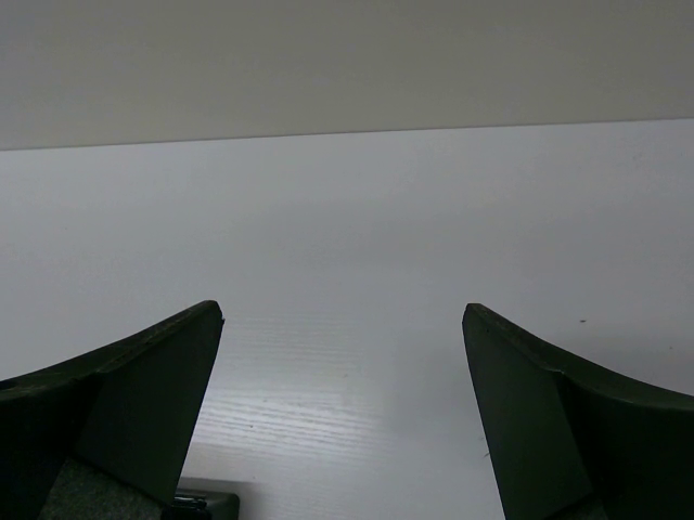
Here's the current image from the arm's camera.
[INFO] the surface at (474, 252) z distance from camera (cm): 38
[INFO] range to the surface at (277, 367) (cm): 38
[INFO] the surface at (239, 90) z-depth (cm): 38
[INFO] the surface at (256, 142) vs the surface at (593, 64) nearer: surface at (593, 64)
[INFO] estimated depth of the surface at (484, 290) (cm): 36
